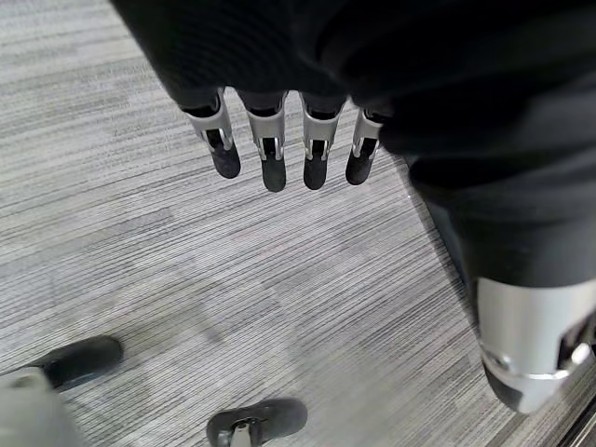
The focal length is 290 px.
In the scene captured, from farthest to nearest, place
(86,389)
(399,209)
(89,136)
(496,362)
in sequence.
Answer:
(399,209) → (89,136) → (86,389) → (496,362)

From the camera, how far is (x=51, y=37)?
1.786ft

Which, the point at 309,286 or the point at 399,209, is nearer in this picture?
the point at 309,286

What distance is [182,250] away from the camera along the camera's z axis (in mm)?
536

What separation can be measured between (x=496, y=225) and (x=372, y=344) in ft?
1.916

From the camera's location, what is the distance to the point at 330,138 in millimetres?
160

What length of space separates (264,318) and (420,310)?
345mm

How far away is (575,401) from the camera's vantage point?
722 millimetres

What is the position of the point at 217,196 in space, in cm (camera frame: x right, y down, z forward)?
(-17.1, -8.7, 57.3)

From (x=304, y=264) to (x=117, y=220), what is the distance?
0.350 m

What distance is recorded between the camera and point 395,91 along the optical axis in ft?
0.188

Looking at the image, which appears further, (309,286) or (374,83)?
(309,286)

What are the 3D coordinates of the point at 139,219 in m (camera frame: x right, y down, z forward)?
(-0.297, -0.038, 0.527)

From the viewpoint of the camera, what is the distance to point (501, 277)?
0.072 metres

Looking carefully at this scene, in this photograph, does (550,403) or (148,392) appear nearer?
(148,392)

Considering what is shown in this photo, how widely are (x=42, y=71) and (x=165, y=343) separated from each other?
0.545m

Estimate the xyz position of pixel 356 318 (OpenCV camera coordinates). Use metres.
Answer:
(0.106, 0.162, 0.599)

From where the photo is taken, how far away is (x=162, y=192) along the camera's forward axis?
0.546 meters

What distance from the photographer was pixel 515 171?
0.179ft

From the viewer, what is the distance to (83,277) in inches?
19.20

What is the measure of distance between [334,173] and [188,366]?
0.481 metres

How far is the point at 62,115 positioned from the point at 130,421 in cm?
54.3

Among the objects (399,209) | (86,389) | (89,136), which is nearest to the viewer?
(86,389)
